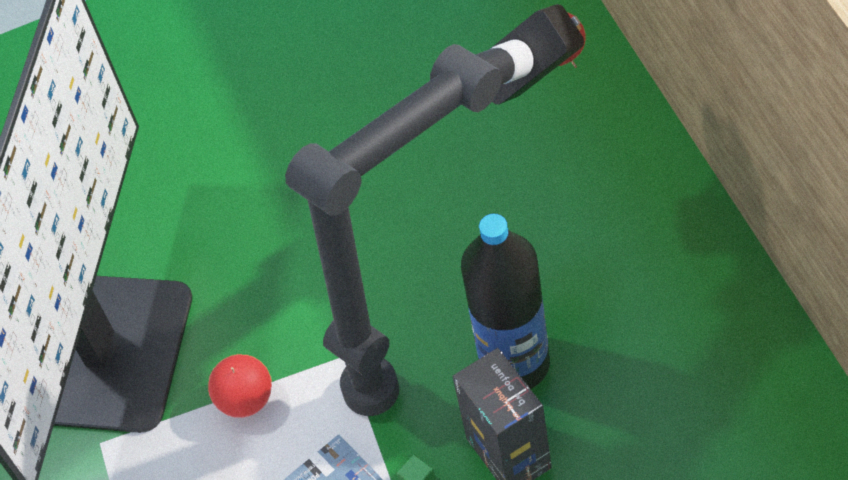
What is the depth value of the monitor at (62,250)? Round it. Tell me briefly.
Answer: About 2.1 m from the camera.
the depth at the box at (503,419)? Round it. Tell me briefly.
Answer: Its depth is about 2.0 m.
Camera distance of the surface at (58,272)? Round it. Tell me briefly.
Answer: Maybe 2.1 m.
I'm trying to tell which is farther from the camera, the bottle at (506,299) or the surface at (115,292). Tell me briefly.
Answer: The surface at (115,292) lies farther out.
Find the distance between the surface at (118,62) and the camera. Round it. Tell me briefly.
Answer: Close to 2.5 m.
